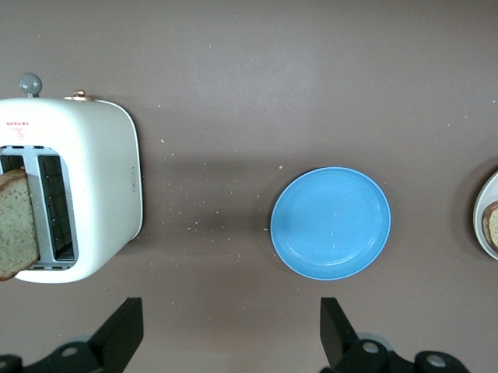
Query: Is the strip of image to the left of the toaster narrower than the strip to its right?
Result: yes
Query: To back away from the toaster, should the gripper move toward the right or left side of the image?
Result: right
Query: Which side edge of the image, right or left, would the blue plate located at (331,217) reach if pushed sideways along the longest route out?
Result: left
